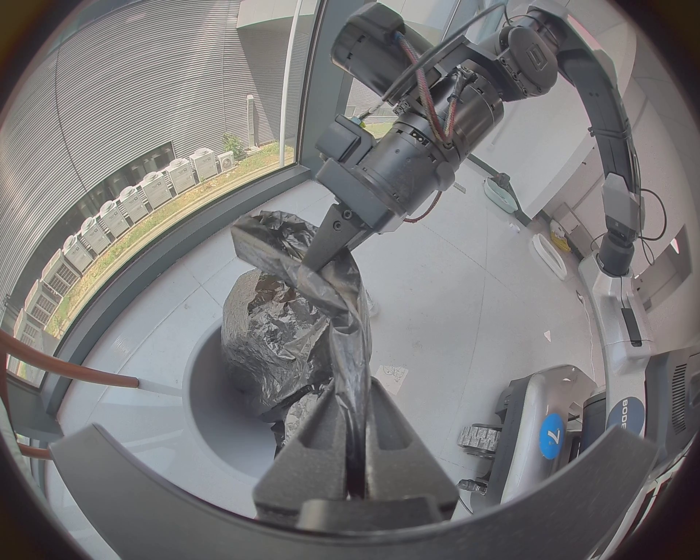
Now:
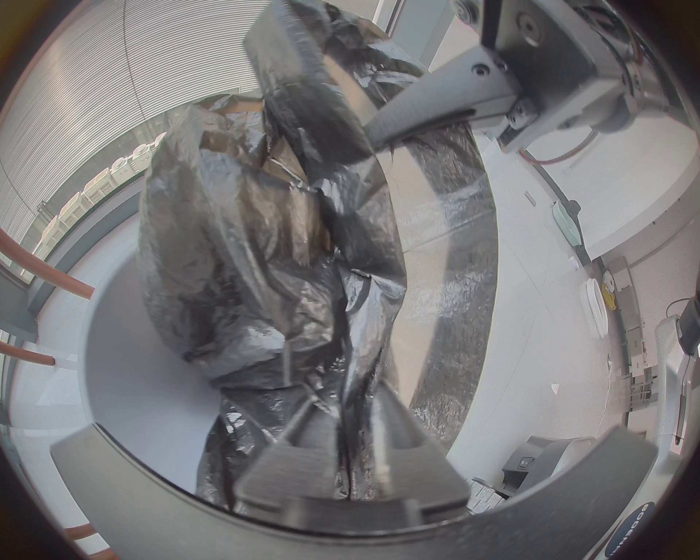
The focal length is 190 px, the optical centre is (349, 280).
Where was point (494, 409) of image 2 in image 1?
[470, 371]
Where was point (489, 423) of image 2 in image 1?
[470, 383]
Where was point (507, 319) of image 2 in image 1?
[458, 300]
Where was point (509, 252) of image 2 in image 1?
[448, 245]
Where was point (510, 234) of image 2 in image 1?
[446, 230]
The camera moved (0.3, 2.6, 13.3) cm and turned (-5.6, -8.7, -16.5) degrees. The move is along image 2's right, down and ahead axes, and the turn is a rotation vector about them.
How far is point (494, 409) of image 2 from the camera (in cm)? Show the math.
Match in image 1: (470, 371)
Lens distortion: too large to triangulate
Depth by eye ~ 33.8 cm
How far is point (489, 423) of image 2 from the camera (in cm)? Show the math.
Match in image 1: (470, 383)
Lens distortion: too large to triangulate
Depth by eye ~ 32.2 cm
